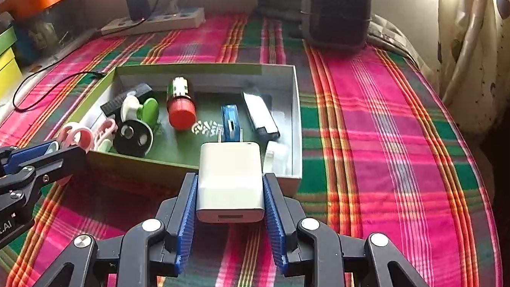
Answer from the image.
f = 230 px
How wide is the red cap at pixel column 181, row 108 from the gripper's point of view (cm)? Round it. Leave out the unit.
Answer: 3
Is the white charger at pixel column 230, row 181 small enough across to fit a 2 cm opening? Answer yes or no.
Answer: No.
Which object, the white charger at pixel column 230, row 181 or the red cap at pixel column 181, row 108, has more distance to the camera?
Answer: red cap
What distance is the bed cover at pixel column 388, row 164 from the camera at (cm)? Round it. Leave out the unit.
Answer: 19
